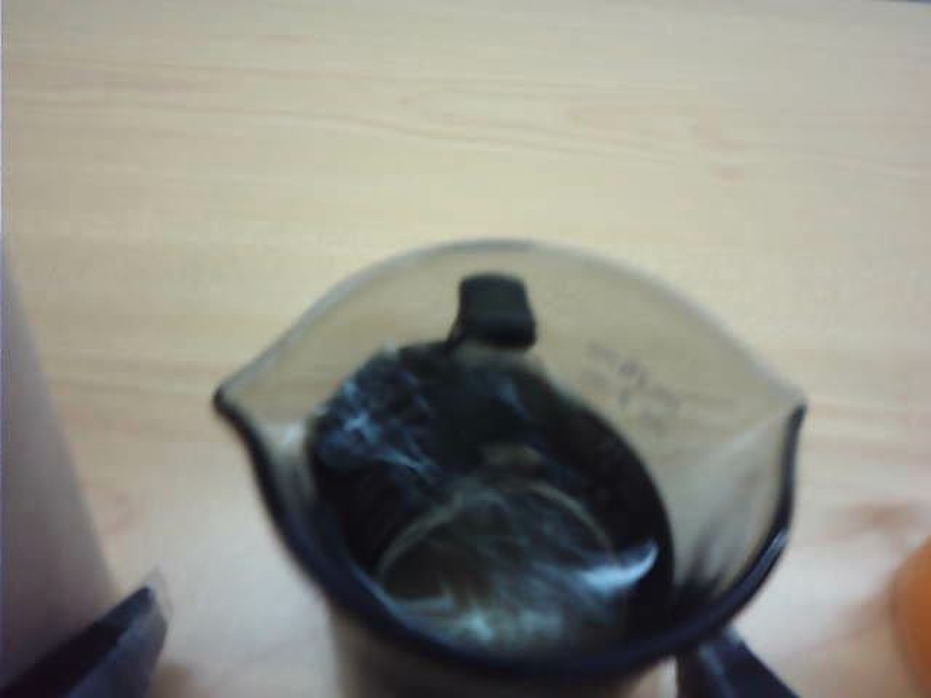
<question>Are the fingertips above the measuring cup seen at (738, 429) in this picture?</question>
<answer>No</answer>
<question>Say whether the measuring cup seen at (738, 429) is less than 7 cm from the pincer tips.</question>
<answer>No</answer>
